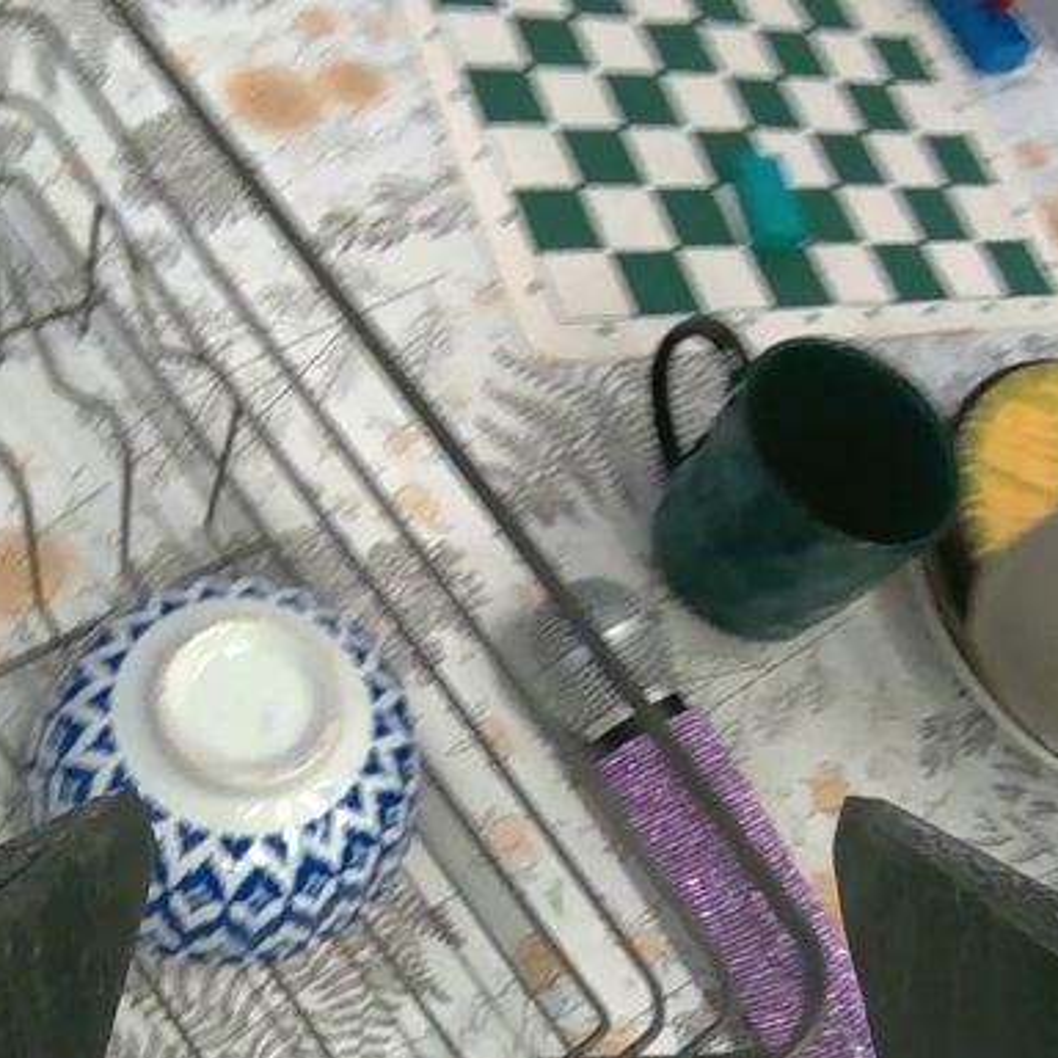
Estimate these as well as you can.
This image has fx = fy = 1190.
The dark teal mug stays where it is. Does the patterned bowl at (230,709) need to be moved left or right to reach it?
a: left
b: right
b
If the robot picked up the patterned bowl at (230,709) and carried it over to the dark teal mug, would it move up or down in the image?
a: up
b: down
a
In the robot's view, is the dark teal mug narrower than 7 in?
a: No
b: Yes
b
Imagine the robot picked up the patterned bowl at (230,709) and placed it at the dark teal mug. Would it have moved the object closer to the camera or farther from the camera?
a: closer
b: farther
b
